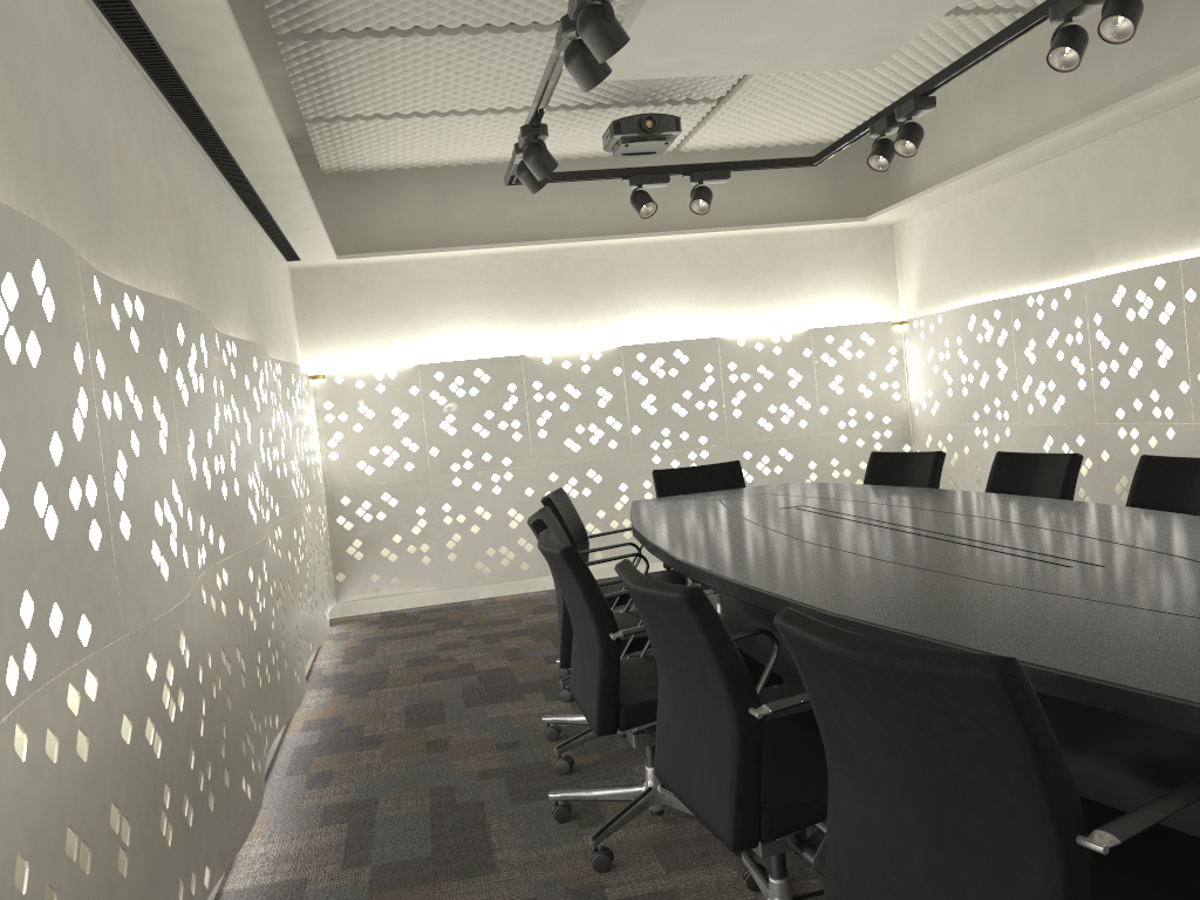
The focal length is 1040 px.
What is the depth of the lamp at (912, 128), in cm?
386.9
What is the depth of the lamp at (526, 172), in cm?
389.1
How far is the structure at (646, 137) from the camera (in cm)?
494.4
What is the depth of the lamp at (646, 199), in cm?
462.4
